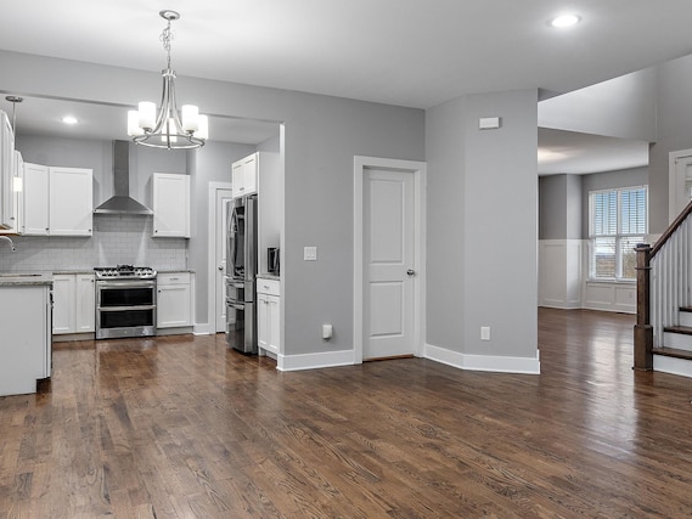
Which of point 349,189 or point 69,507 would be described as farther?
point 349,189

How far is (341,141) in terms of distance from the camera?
5497 millimetres

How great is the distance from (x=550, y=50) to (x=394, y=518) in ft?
11.4

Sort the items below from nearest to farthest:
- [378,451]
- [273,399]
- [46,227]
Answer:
[378,451], [273,399], [46,227]

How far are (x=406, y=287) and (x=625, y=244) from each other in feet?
21.6

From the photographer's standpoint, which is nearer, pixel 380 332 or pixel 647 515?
pixel 647 515

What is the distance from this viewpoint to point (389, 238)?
19.1ft

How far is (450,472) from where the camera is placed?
9.07 ft

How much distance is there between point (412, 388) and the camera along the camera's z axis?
14.9 feet

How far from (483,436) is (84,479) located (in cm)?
212

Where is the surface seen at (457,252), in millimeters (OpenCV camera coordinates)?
(1065, -70, 5406)

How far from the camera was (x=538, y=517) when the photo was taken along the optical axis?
2272mm

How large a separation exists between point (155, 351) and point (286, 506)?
4267 mm

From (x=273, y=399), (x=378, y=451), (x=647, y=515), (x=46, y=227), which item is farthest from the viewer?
(x=46, y=227)

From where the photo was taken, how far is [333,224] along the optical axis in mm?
5467

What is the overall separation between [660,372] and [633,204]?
6.20 m

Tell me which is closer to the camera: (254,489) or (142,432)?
(254,489)

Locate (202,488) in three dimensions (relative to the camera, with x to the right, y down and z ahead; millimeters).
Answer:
(-648, 1033, 2580)

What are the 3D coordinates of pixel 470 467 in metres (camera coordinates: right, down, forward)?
(0.62, 1.04, 2.83)

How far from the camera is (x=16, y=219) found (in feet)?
18.8

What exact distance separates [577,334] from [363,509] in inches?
237

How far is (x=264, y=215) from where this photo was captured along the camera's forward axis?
19.6ft

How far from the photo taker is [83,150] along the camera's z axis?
752 cm
